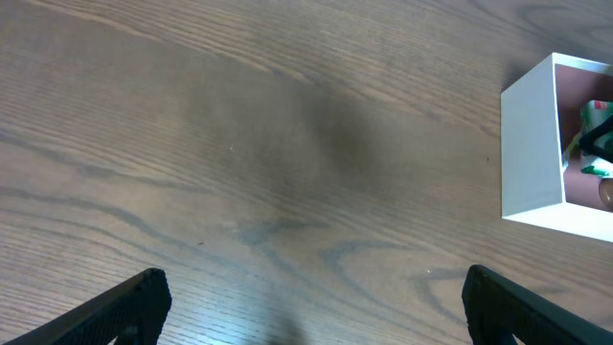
Work out how far point <522, 187> is from point <430, 287>.
[1] 0.162 m [2] 0.038 m [3] 0.078 m [4] 0.018 m
[1] 0.162 m

I'd like the distance from the camera to point <430, 287>.
[1] 0.362 m [2] 1.538 m [3] 0.950 m [4] 0.586 m
[1] 0.362 m

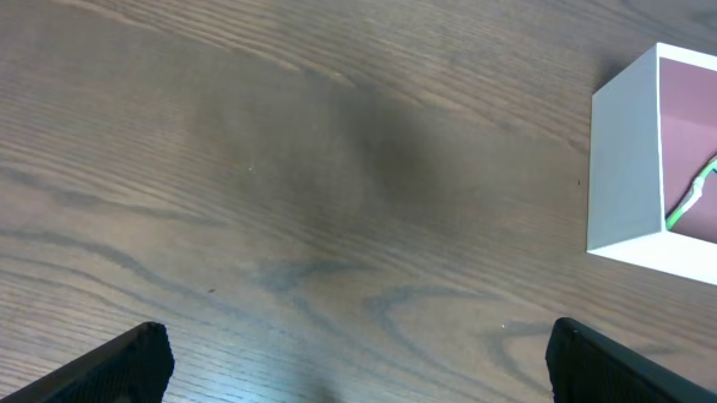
Work out how far point <204, 346> is from point <493, 239>.
[1] 0.109 m [2] 0.175 m [3] 0.282 m
[3] 0.282 m

I'd like the distance from the camera to point <493, 239>.
[1] 0.159 m [2] 0.249 m [3] 0.391 m
[3] 0.391 m

